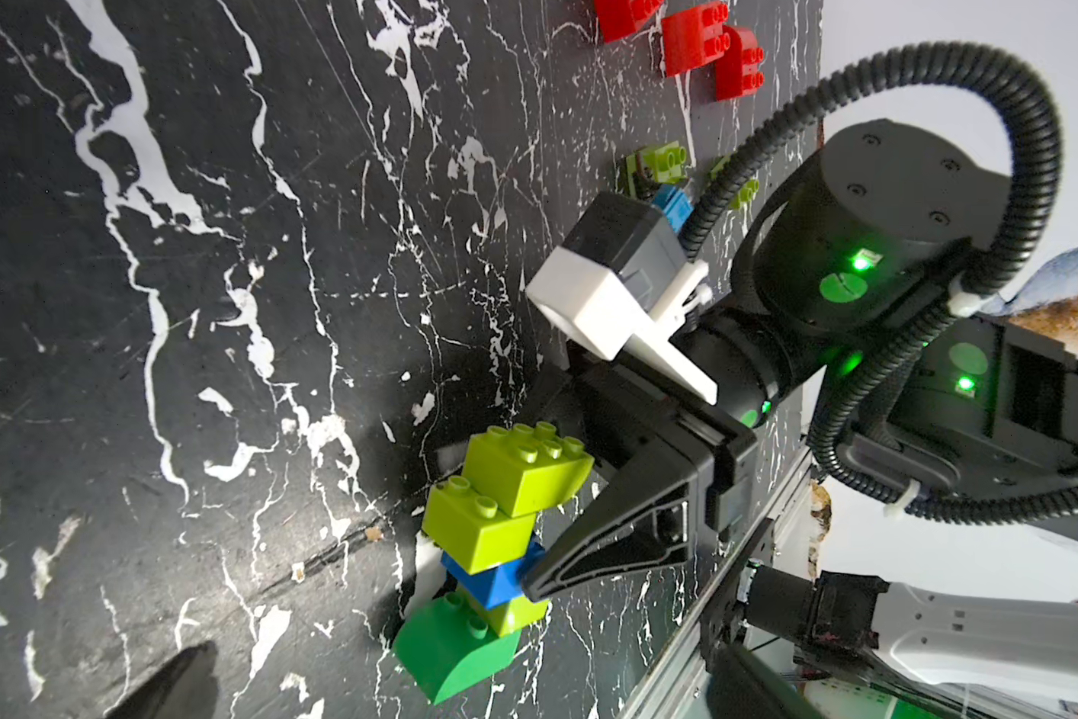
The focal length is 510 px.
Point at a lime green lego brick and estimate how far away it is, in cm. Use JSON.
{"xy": [527, 467], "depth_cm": 18.7}
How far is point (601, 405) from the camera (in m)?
0.22
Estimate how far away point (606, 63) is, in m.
0.28
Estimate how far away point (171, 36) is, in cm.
14.0
